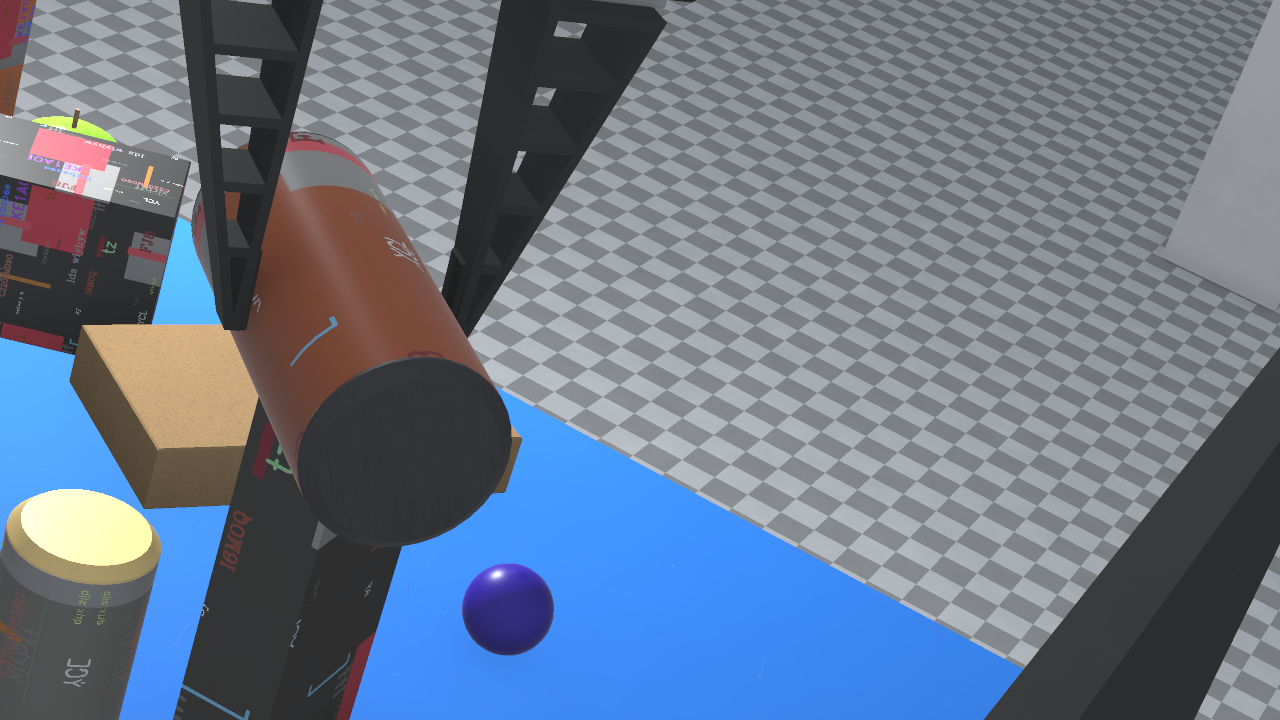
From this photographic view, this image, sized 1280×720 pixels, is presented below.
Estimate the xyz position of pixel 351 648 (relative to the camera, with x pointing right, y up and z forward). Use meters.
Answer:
(-0.113, -0.113, 1.048)

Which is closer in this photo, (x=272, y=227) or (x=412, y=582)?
(x=272, y=227)

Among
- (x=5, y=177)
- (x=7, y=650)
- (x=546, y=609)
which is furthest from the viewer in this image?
(x=5, y=177)

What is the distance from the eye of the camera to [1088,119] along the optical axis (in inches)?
157.73

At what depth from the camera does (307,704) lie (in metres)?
1.029

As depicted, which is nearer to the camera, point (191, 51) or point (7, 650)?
point (191, 51)

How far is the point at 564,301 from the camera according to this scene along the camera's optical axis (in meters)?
2.983

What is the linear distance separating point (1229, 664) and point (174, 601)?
1.796 m

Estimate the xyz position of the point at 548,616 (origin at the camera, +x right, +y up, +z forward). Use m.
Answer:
(-0.039, -0.110, 1.147)

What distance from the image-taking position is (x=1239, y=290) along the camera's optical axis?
140.65 inches

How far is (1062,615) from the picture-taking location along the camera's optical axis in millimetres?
2707

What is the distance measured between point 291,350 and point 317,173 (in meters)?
0.076

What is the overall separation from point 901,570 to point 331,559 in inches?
69.18

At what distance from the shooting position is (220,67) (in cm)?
325.2

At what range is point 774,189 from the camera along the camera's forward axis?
11.249 ft

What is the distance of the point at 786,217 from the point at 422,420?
9.015ft

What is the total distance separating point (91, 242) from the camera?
4.068 feet
